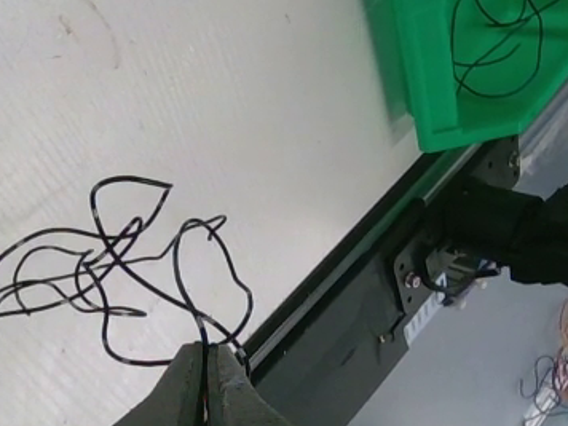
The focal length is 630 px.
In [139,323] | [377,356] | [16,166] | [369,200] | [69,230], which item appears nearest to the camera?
[16,166]

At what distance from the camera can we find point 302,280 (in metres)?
0.448

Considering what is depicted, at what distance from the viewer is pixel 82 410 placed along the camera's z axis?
330mm

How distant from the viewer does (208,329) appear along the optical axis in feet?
1.282

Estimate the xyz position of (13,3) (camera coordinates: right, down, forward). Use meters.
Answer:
(-0.112, -0.087, 0.258)

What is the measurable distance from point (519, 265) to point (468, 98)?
136 millimetres

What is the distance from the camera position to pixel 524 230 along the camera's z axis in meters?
0.514

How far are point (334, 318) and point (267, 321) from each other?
7.3cm

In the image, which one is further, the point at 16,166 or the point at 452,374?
the point at 452,374

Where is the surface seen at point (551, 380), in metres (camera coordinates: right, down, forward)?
(0.385, 0.244, 0.929)

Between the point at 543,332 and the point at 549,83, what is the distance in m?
0.470

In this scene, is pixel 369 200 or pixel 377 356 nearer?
pixel 369 200

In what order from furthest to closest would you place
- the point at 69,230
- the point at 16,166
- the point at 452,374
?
the point at 452,374 > the point at 69,230 > the point at 16,166

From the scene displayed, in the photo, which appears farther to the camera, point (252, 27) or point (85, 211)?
point (252, 27)

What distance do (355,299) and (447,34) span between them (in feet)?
0.661

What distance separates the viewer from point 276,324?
1.443ft

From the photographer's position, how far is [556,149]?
0.712m

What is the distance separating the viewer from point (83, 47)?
0.285 m

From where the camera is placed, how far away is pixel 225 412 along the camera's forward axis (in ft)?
0.311

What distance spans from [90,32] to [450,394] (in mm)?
560

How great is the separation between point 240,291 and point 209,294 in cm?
2.6

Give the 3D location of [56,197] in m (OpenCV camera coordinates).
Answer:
(-0.108, -0.008, 0.291)

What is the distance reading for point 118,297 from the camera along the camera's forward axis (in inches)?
13.06
